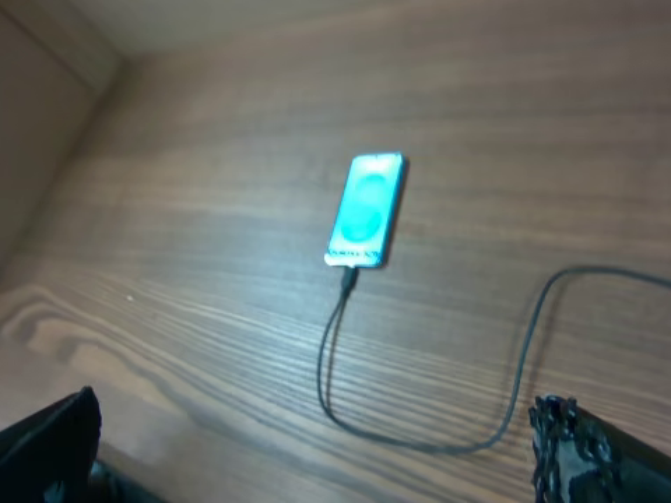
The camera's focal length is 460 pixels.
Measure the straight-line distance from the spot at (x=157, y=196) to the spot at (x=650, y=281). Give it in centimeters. Approx. 66 centimeters
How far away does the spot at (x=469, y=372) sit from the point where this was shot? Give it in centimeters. Approx. 41 centimeters
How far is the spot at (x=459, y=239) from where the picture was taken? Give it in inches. Approx. 19 inches
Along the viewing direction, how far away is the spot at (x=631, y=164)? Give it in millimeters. Approx. 434 millimeters
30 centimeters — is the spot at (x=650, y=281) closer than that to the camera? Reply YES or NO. NO
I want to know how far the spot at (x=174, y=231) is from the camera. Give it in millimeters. Approx. 674 millimeters
